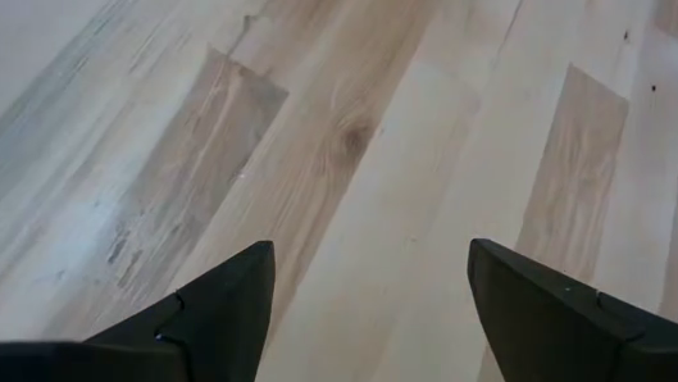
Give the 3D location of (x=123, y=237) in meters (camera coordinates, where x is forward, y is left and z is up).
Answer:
(0.157, 0.082, -0.018)

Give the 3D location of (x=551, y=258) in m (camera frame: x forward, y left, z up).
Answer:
(0.207, -0.107, -0.034)

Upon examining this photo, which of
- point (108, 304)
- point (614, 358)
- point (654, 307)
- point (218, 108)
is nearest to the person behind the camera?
point (614, 358)

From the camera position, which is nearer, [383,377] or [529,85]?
[383,377]

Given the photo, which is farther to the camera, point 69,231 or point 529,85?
point 529,85

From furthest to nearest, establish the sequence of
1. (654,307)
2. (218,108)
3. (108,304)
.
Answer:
(654,307), (218,108), (108,304)

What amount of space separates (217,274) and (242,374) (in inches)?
0.78

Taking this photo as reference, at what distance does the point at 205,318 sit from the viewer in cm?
6.4

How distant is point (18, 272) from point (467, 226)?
18.3cm

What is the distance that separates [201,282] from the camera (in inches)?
3.07

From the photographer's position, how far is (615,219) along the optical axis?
22.5cm

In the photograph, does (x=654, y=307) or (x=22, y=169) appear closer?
(x=22, y=169)

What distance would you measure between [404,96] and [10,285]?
180mm

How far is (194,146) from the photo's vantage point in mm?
174

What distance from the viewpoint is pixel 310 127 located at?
19.1cm

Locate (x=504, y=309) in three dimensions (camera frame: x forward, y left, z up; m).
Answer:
(0.088, -0.035, -0.025)

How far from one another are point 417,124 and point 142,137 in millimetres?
125

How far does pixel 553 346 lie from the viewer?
0.072m

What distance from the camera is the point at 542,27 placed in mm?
251

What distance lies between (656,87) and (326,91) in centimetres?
22.3

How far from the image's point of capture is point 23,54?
0.165 m

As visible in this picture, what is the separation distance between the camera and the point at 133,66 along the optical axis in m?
0.176

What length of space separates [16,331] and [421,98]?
0.633ft
